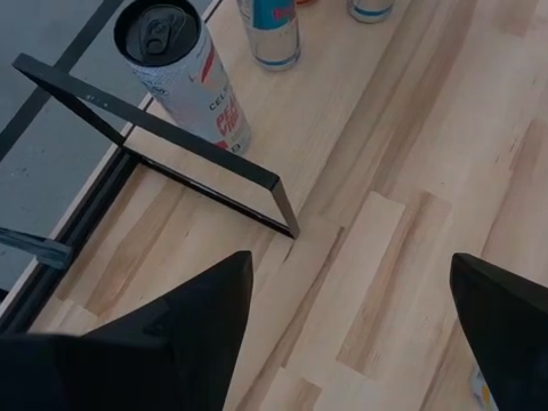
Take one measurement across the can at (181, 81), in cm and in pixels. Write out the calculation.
True span ≈ 5.2 cm
Edge pixels: (156, 99), (218, 56)
Span in pixels = √((218 − 156)² + (99 − 56)²) = 75 px
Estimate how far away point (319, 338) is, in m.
0.37
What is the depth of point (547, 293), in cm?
8.0
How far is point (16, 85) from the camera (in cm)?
142.1
